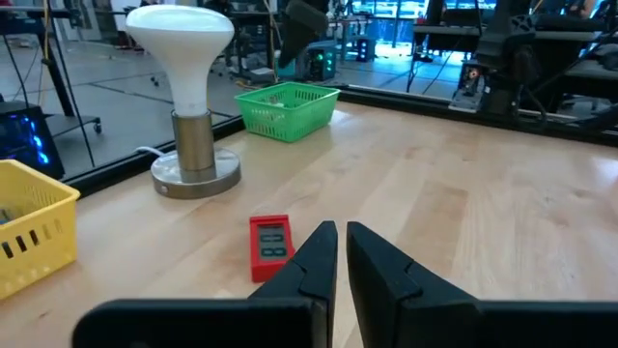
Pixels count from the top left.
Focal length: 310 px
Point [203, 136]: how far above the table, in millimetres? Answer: 54
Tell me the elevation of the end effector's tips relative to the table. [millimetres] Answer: 109
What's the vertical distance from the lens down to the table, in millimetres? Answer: 178
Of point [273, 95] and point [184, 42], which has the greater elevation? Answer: point [184, 42]
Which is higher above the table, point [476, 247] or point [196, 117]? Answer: point [196, 117]
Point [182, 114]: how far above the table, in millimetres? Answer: 77
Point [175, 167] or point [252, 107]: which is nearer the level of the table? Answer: point [175, 167]
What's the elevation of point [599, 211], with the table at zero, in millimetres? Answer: 0
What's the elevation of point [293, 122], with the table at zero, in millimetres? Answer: 31
